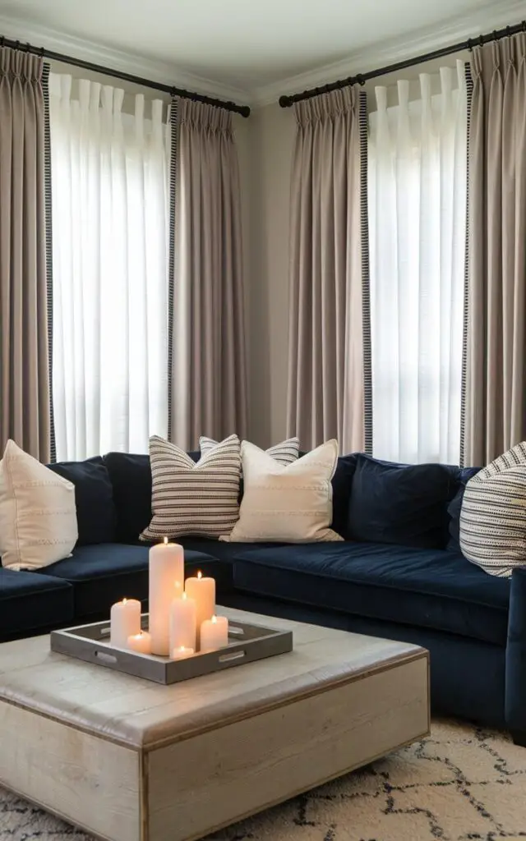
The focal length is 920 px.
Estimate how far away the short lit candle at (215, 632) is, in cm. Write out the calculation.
Edge pixels: (214, 615), (214, 651)
Real size: about 9.5 cm
Apparent size = 651 - 615 = 36 px
Distance = focal length * real size / apparent size = 920 * 9.5 / 36 = 242.8 cm
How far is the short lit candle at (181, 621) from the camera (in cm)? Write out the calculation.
Edge pixels: (183, 592), (183, 655)
Real size: about 16.4 cm
Apparent size = 655 - 592 = 63 px
Distance = focal length * real size / apparent size = 920 * 16.4 / 63 = 239.5 cm
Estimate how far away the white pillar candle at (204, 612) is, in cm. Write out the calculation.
Edge pixels: (186, 579), (199, 649)
Real size: about 19.6 cm
Apparent size = sqrt((199 - 186)^2 + (649 - 579)^2) = 71 px
Distance = focal length * real size / apparent size = 920 * 19.6 / 71 = 254.0 cm
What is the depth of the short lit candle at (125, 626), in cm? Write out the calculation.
Edge pixels: (125, 598), (125, 648)
Real size: about 13.4 cm
Apparent size = 648 - 598 = 50 px
Distance = focal length * real size / apparent size = 920 * 13.4 / 50 = 246.6 cm
